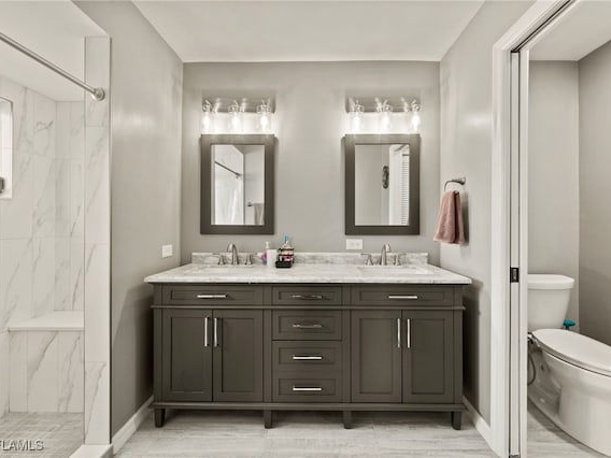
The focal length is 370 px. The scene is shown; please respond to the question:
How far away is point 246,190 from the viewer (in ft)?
9.74

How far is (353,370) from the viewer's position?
86.4 inches

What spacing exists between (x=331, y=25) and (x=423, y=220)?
1.56m

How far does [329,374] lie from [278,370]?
12.1 inches

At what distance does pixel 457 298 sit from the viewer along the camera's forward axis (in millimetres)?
2181

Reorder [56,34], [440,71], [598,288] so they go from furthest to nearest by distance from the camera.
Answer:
[440,71]
[598,288]
[56,34]

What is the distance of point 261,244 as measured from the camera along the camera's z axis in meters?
2.96

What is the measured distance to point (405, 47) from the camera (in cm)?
271

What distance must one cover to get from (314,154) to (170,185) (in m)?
1.12

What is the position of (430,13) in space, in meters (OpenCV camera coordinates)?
(0.78, -1.34, 2.29)

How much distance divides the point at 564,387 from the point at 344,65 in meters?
2.63

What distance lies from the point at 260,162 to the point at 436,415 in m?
2.17

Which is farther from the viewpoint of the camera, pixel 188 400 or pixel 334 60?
pixel 334 60

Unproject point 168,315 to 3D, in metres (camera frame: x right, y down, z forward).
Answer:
(-0.81, 0.51, 2.23)

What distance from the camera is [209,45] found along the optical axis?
2.71m

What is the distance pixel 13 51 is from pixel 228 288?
178 centimetres

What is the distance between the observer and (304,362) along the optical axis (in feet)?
7.24

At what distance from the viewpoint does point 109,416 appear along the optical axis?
1.96 meters

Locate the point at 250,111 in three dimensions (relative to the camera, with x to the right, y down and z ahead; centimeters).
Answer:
(-44, -94, 296)

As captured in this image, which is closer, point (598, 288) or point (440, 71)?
point (598, 288)

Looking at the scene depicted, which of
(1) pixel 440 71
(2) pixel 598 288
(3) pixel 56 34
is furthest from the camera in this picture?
(1) pixel 440 71

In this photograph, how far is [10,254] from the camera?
2433mm
